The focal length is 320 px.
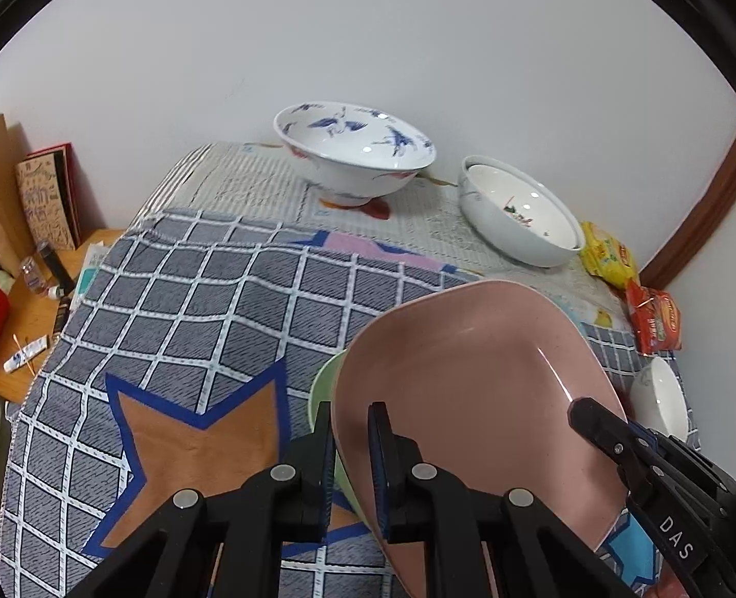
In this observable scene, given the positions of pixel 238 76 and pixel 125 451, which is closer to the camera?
pixel 125 451

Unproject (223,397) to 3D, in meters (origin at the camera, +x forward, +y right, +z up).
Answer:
(0.173, -0.088, -0.059)

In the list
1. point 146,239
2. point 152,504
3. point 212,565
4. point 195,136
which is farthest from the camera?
point 195,136

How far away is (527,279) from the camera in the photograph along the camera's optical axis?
348mm

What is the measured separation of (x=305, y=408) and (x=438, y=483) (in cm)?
14.1

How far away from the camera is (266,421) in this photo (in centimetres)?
17.7

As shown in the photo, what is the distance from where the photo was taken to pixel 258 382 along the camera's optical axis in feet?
0.626

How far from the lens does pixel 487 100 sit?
36.3 centimetres

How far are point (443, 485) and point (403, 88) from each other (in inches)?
17.44

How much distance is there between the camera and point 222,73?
1.044ft

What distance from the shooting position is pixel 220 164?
352 mm

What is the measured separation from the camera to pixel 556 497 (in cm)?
11.9

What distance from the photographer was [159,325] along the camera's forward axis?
19.4cm

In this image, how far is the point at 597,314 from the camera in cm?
36.3

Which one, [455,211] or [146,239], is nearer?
[146,239]

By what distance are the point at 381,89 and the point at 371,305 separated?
0.309m

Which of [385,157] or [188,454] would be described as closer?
[188,454]

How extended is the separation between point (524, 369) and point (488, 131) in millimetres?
387

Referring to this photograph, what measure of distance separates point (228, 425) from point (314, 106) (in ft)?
1.208

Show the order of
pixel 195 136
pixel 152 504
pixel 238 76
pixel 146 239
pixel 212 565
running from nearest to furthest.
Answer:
pixel 212 565
pixel 152 504
pixel 146 239
pixel 238 76
pixel 195 136

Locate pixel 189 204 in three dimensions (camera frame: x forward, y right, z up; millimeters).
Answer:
(293, -189, 107)

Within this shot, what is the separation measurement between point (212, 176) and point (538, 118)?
0.462 metres

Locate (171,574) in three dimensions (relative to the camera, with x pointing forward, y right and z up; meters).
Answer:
(0.033, -0.037, -0.051)
